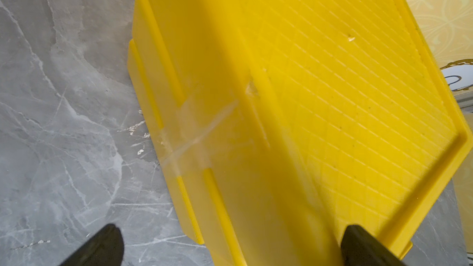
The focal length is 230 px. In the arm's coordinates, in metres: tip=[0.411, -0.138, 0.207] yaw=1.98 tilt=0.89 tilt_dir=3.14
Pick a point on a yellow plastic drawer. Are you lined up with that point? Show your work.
Yellow plastic drawer: at (310, 134)
Going straight down, the gripper lands at: (150, 208)
Gap right in the picture ≈ 0.036 m
Gap up in the picture ≈ 0.041 m
Picture right, in the arm's axes = (cos(yaw), sin(yaw)) = (cos(1.98), sin(1.98)) = (-0.398, 0.917)
Picture up, in the arm's axes = (-sin(yaw), cos(yaw)) = (-0.917, -0.398)
Move = gap right · picture right + gap up · picture up = 0.036 · (-0.398, 0.917) + 0.041 · (-0.917, -0.398) = (-0.052, 0.017) m
New position = tip + move = (0.411, -0.138) + (-0.052, 0.017) = (0.359, -0.121) m
Distance to move = √((-0.052)² + 0.017²) = 0.055 m
Lined up (within 0.02 m)? 0.055 ≥ 0.02, so no
